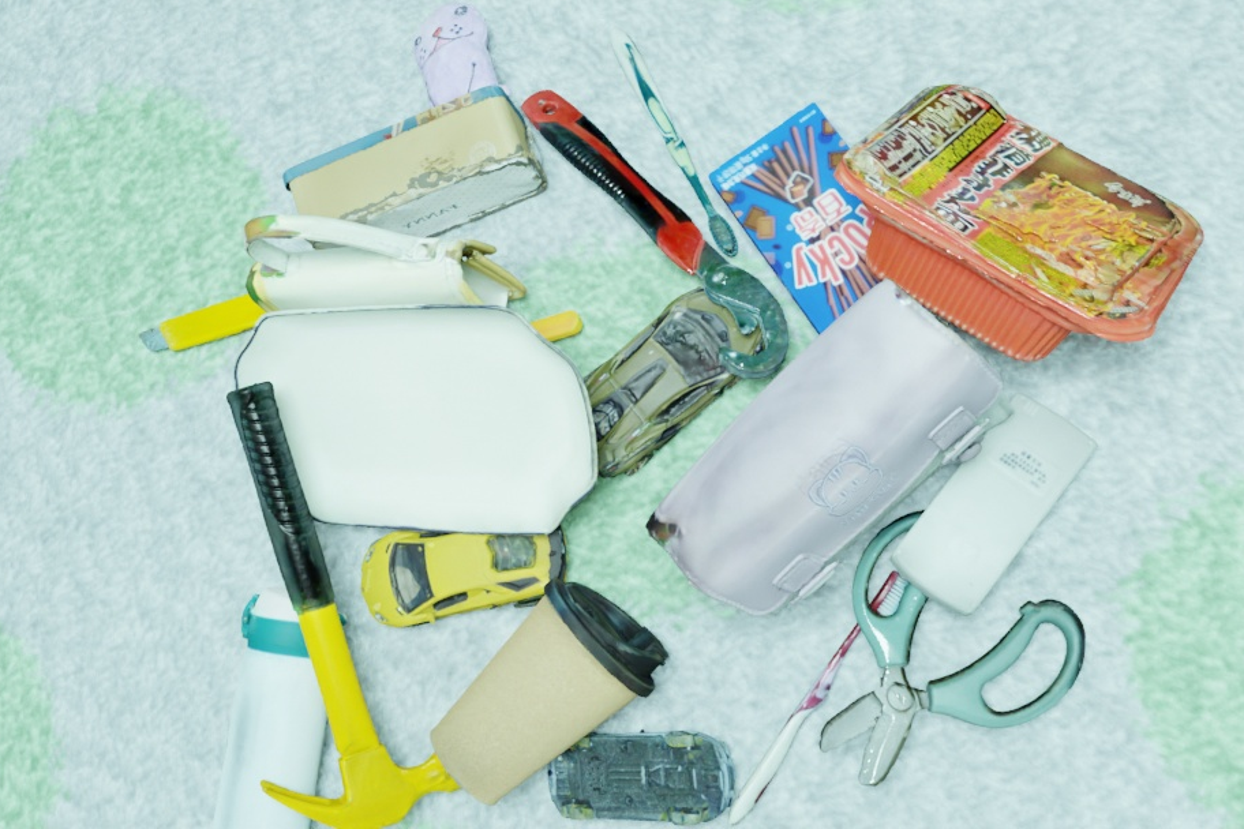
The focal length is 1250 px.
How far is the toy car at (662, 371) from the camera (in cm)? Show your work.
Opposite edges: (600, 475), (761, 332)
True size parallel to the image plane ≈ 14.2 cm
Size in the image = √((761 - 600)² + (475 - 332)²) = 215 px
Depth = focal length × true size / size in the image = 1250 × 14.2 / 215 = 82.6 cm
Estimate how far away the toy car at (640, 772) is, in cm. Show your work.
Opposite edges: (547, 777), (734, 777)
True size parallel to the image plane ≈ 11.8 cm
Size in the image = 734 - 547 = 187 px
Depth = focal length × true size / size in the image = 1250 × 11.8 / 187 = 78.9 cm
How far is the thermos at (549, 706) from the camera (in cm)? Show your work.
Opposite edges: (621, 609), (472, 796)
True size parallel to the image plane ≈ 15.0 cm
Size in the image = √((621 - 472)² + (796 - 609)²) = 239 px
Depth = focal length × true size / size in the image = 1250 × 15.0 / 239 = 78.5 cm
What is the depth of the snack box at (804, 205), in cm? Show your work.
Opposite edges: (758, 139), (868, 291)
True size parallel to the image plane ≈ 12.2 cm
Size in the image = √((868 - 758)² + (291 - 139)²) = 188 px
Depth = focal length × true size / size in the image = 1250 × 12.2 / 188 = 81.1 cm
